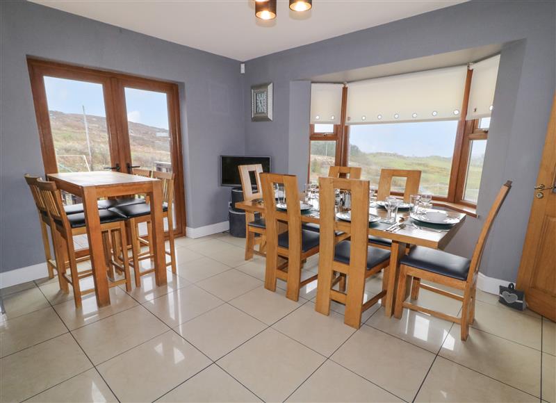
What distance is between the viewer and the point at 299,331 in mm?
1996

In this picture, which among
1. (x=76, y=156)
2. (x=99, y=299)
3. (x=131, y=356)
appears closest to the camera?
(x=131, y=356)

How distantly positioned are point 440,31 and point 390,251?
2.15 metres

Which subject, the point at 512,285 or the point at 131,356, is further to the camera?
the point at 512,285

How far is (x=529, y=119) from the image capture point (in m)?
2.28

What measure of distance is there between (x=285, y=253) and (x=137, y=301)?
4.24ft

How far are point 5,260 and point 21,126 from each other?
1.24 metres

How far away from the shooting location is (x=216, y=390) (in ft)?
4.98

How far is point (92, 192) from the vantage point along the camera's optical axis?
81.6 inches

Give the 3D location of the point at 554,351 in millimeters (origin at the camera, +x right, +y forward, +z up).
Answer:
(1813, 1846, -981)

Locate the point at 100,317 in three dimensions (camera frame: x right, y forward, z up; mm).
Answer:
(-1337, 2123, -877)

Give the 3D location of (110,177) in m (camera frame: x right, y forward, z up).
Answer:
(-1.52, 2.56, 0.22)

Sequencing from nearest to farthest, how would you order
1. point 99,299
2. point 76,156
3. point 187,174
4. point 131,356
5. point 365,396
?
point 365,396 → point 131,356 → point 99,299 → point 76,156 → point 187,174

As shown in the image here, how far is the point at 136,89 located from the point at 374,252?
3335 millimetres

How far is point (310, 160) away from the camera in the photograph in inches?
172

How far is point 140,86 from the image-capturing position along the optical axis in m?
3.50

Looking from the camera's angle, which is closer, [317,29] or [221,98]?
[317,29]

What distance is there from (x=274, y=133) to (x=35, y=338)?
3295 mm

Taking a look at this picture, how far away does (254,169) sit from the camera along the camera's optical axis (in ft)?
10.4

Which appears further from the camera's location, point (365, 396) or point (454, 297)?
point (454, 297)

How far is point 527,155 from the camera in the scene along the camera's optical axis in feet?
7.60

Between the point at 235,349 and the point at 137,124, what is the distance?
2979mm

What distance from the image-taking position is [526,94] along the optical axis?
89.5 inches
